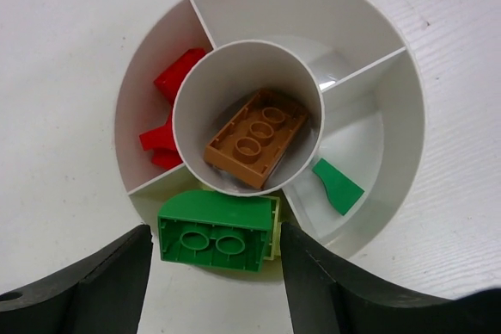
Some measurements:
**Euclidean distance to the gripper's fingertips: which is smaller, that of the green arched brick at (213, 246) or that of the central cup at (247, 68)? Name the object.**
green arched brick

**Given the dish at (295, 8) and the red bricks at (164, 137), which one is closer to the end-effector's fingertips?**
red bricks

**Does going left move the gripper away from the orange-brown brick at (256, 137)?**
Yes.

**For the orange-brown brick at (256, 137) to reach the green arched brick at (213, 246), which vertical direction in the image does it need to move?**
down

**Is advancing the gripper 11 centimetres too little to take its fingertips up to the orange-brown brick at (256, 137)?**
No.

